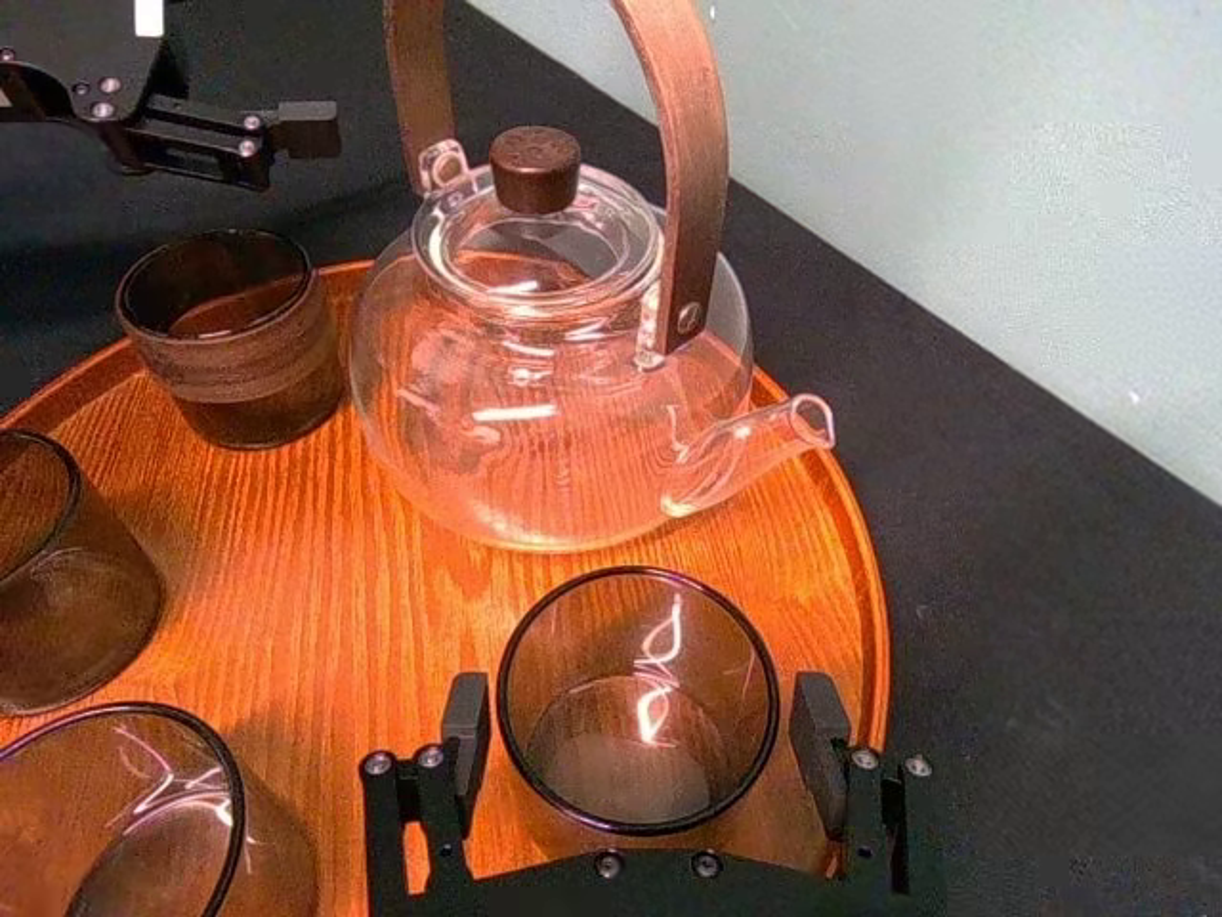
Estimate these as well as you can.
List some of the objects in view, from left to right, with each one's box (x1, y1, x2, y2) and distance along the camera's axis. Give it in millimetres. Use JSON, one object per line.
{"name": "round wooden tray", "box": [0, 342, 890, 917], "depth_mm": 251}
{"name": "brown glass cup", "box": [0, 430, 162, 714], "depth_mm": 212}
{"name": "brown glass cup", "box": [0, 703, 317, 917], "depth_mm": 200}
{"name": "brown glass cup", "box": [116, 229, 344, 449], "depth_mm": 259}
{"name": "clear glass teapot", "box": [349, 0, 834, 550], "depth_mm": 221}
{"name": "brown glass cup", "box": [496, 567, 781, 856], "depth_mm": 214}

